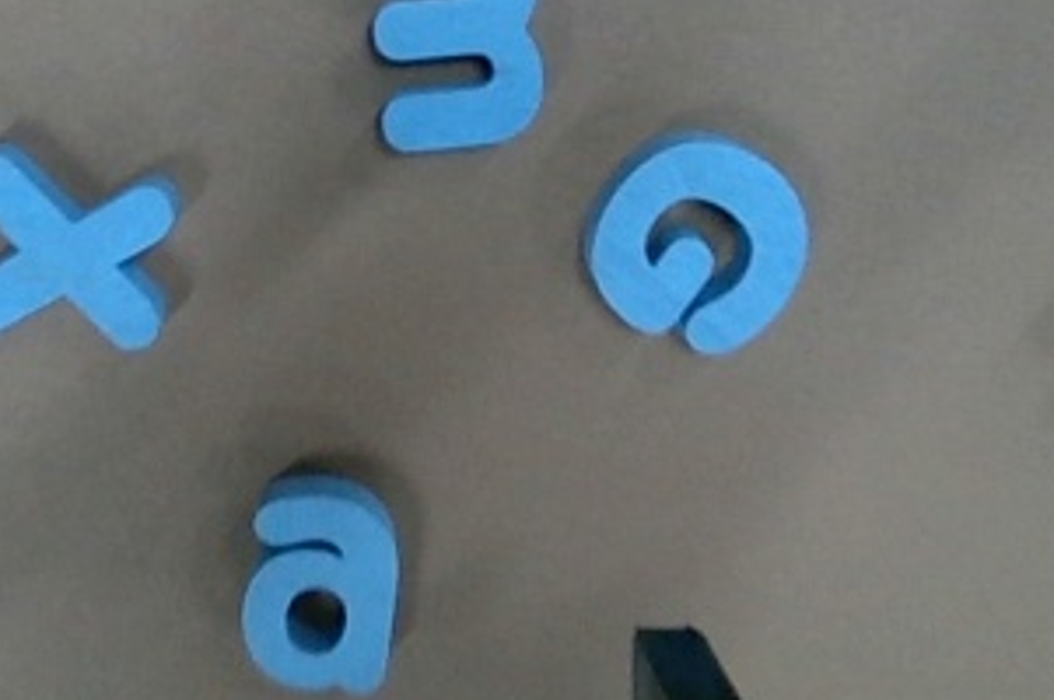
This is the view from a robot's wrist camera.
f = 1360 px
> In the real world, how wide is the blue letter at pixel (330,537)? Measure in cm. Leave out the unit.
2.2
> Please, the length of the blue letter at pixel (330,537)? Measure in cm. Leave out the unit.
3.6
